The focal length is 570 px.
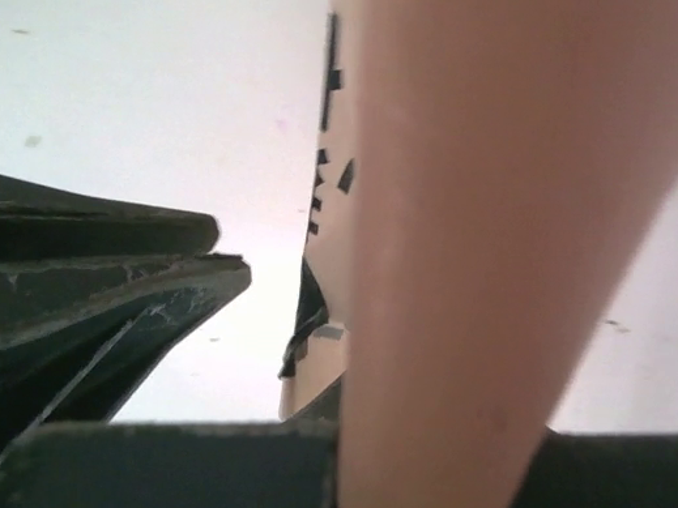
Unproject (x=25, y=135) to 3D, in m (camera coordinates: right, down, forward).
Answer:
(-0.190, -0.073, 0.374)

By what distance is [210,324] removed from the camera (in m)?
0.383

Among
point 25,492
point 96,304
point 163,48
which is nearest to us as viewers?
point 25,492

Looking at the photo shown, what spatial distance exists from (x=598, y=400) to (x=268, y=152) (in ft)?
0.829

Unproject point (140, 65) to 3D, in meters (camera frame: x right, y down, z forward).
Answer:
(-0.113, -0.109, 0.342)

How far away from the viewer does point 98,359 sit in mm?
136

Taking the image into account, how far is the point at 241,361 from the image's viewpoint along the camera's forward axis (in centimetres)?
38.5

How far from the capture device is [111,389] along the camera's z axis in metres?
0.148

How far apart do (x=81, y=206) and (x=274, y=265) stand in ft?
0.738

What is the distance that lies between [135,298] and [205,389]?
0.285m

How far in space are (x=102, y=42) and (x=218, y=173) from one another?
98 mm

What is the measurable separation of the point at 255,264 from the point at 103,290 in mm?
243

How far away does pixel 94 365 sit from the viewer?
0.136 m

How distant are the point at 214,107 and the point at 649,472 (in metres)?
0.335

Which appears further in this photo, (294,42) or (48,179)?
(48,179)

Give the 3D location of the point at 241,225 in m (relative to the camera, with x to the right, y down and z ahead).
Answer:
(-0.058, -0.018, 0.357)

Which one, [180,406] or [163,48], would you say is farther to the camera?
[180,406]

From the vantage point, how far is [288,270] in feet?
1.173

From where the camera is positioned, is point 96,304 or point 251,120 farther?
point 251,120

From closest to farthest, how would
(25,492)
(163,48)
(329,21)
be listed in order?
(25,492) < (329,21) < (163,48)

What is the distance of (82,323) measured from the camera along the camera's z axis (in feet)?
0.397

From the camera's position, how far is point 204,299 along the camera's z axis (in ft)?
0.513

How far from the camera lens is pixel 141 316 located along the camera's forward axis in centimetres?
13.7
